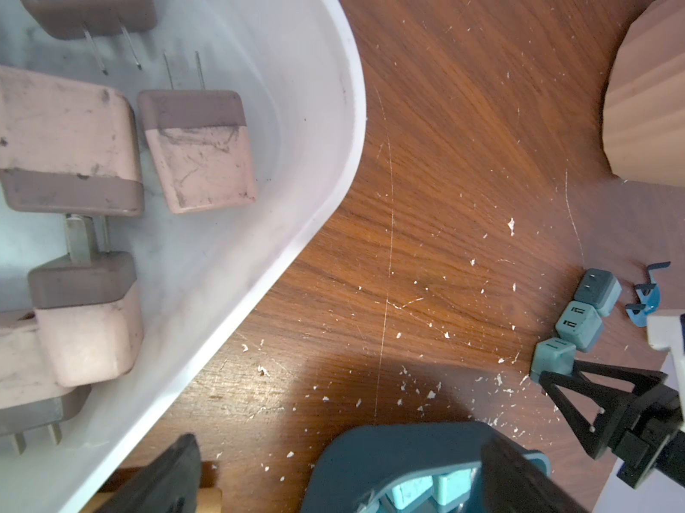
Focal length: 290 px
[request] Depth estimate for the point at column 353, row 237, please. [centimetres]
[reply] 20.1
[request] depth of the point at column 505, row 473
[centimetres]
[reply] 7.7
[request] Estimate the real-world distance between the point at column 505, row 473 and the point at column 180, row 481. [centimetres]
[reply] 9.0
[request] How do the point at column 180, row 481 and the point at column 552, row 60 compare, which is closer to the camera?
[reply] point at column 180, row 481
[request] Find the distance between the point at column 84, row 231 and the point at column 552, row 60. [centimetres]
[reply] 34.5
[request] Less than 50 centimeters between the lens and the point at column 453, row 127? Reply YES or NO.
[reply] YES
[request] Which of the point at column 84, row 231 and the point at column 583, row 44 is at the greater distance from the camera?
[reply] point at column 583, row 44
